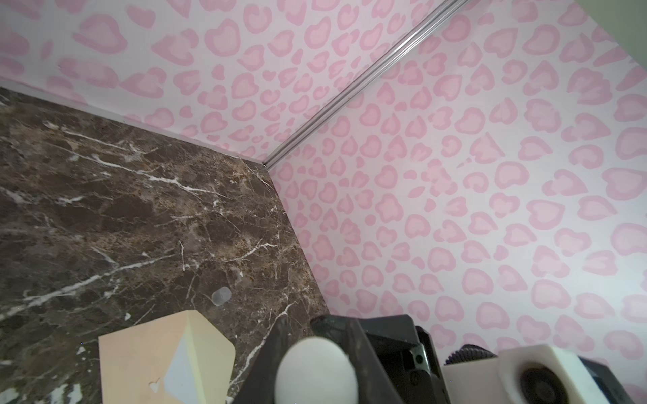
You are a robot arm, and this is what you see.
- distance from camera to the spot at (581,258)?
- It's 538 mm away.
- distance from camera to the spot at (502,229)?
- It's 603 mm away.
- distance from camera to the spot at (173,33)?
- It's 405 mm away.
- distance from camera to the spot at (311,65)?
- It's 616 mm away.
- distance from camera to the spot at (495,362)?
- It's 136 mm away.
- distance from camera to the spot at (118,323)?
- It's 300 mm away.
